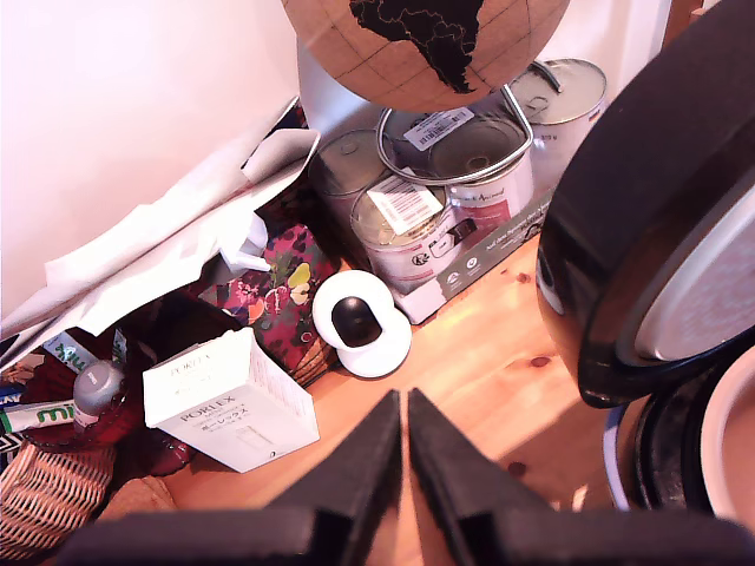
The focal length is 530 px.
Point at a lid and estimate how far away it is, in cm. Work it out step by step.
Position in the image: (347, 165)
Opposite edges: (309, 173), (376, 155)
Size in pixels = √((376 − 309)² + (173 − 155)²) = 69 px
Real size ≈ 8.5 cm
Distance = focal length × real size ÷ size in pixels = 530 × 8.5 ÷ 69 = 65.3 cm
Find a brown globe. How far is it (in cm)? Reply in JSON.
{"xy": [420, 56], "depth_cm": 40.1}
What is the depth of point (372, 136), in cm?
64.2
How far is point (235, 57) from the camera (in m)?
0.568
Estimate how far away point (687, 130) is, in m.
0.144
